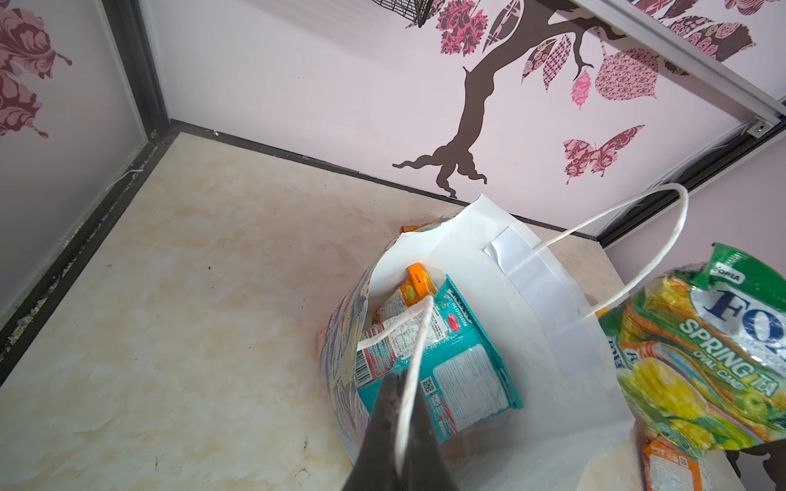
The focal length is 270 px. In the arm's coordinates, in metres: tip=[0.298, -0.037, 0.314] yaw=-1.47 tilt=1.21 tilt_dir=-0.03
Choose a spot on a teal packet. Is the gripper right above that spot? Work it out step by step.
Teal packet: pixel (466, 377)
Going straight down, the gripper lands at: (304, 464)
Error right in the picture: about 0.125 m
Error up in the picture: about 0.055 m
Picture right, in the arm's axes = (cos(yaw), sin(yaw)) = (cos(-1.47), sin(-1.47)) = (0.101, -0.995)
Picture up, in the arm's axes = (-sin(yaw), cos(yaw)) = (0.995, 0.101)
Move = error right * picture right + error up * picture up = 0.125 * (0.101, -0.995) + 0.055 * (0.995, 0.101) = (0.067, -0.119) m
Goal = tip + move = (0.298, -0.037) + (0.067, -0.119) = (0.365, -0.156) m
Length of the move = sqrt(0.067^2 + (-0.119)^2) = 0.137 m
Lined up (within 0.02 m)? 0.137 >= 0.02, so no
